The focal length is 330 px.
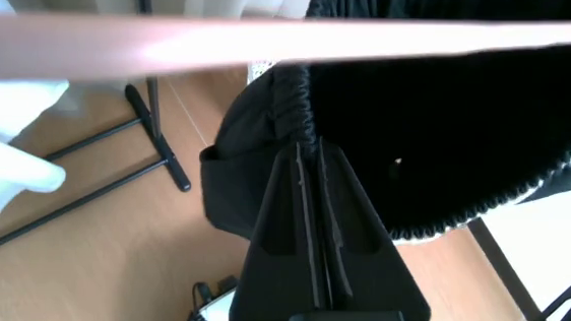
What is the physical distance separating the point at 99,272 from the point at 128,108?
0.528 m

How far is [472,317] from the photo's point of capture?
137.7cm

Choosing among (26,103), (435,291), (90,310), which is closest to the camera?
(26,103)

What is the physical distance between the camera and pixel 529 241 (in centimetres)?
130.5

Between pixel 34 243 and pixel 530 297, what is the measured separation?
1841 millimetres

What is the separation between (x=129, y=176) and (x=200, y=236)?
0.295m

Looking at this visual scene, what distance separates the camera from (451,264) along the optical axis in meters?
1.422

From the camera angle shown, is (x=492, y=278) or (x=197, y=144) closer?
(x=197, y=144)

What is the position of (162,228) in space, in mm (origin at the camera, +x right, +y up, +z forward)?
(-396, -216, 1062)

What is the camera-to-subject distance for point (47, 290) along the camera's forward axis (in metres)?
0.926

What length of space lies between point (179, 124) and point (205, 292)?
0.567m

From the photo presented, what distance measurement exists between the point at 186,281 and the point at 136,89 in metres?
0.662

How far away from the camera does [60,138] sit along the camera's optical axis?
39.95 inches

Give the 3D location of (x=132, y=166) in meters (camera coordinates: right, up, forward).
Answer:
(-0.490, -0.018, 1.065)

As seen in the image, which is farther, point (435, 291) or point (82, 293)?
point (435, 291)

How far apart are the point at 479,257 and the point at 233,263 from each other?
110.5 cm

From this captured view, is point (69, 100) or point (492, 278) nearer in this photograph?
point (69, 100)

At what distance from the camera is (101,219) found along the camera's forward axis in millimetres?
1012

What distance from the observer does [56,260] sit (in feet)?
3.102

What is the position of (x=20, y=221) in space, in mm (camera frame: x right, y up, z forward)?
(-740, -172, 921)

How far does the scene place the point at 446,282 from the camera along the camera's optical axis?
4.558 feet

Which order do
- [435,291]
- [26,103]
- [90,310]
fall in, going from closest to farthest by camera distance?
[26,103], [90,310], [435,291]

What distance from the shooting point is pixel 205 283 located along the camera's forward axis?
3.449 feet
